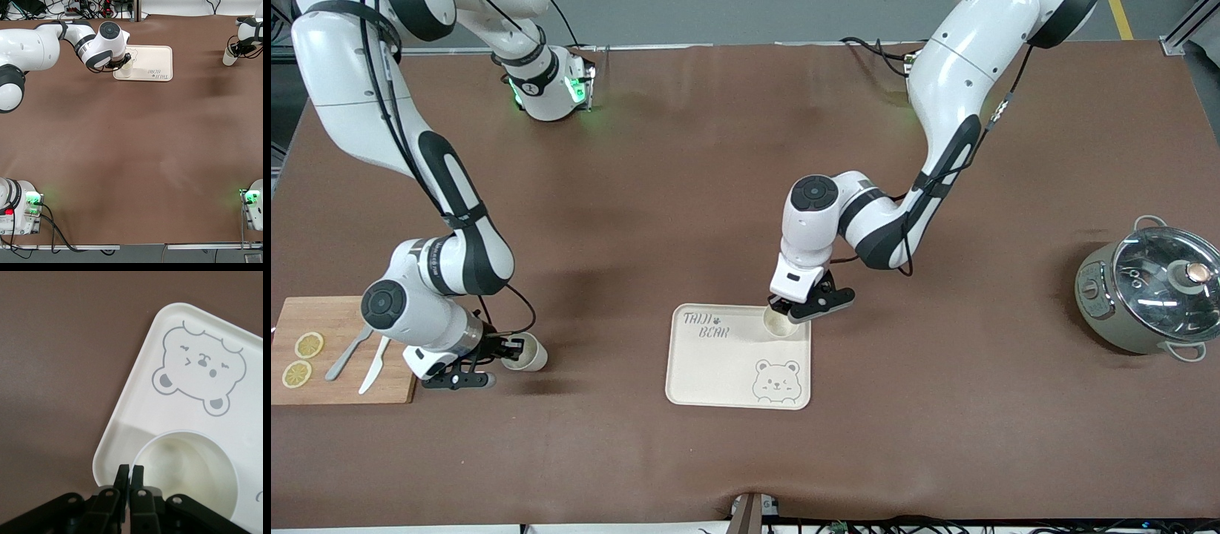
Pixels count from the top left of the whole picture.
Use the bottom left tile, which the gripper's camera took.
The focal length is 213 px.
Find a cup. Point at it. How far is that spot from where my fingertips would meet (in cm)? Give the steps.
Where the fingertips would meet: pixel (130, 485), depth: about 16.4 cm
Cup: pixel (186, 463), depth: about 21.0 cm
Ahead = object depth - fingertip depth = 21.0 - 16.4 = 4.6 cm
Right of the fingertips: about 5.2 cm
Down from the fingertips: about -0.5 cm
Straight-line distance = sqrt(ahead^2 + right^2 + down^2) = sqrt(4.6^2 + 5.2^2 + (-0.5)^2) = 7.0 cm
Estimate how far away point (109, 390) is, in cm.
23.1
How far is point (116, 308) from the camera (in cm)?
24.2
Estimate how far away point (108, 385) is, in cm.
23.1
